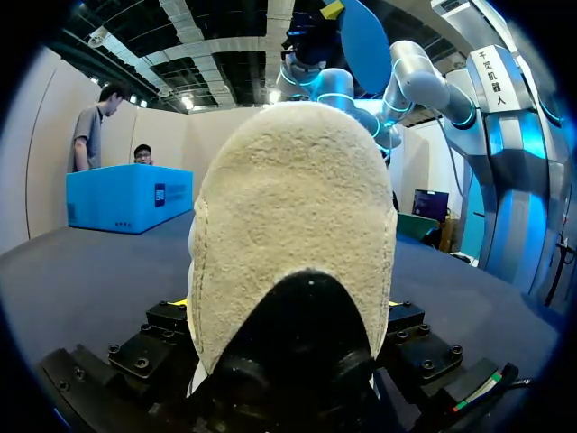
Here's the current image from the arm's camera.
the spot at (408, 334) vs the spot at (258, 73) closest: the spot at (408, 334)
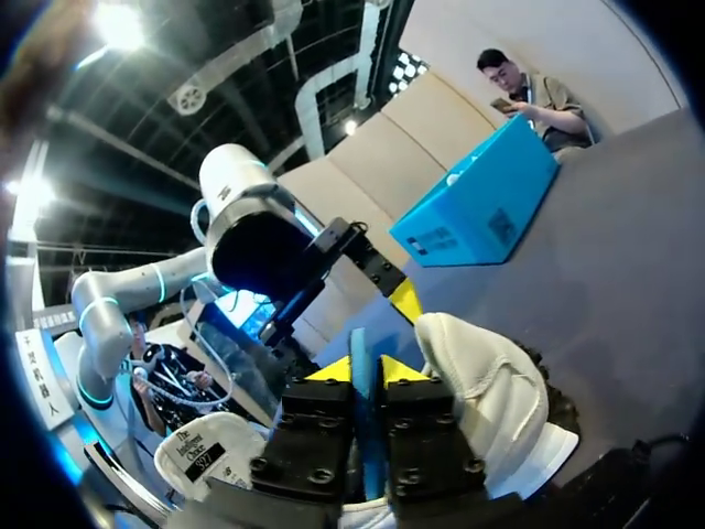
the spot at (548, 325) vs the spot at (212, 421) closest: the spot at (212, 421)
